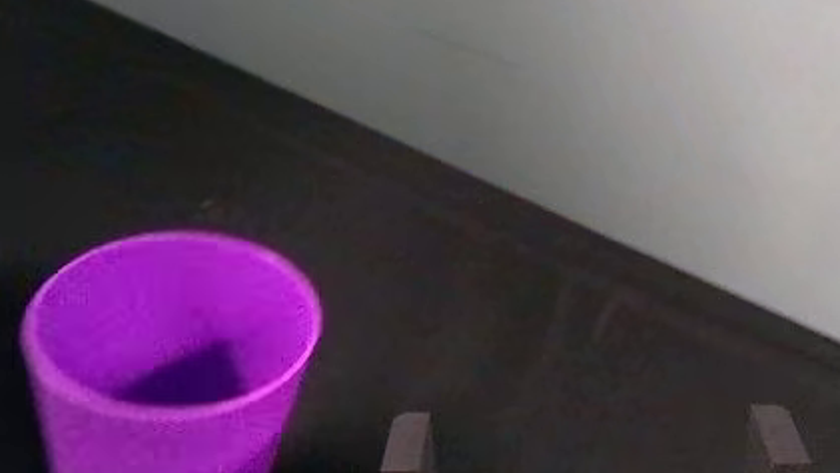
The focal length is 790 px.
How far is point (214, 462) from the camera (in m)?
0.184
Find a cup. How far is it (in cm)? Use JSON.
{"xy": [170, 340], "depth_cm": 22.7}
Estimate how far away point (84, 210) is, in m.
0.343
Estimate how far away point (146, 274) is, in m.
0.215
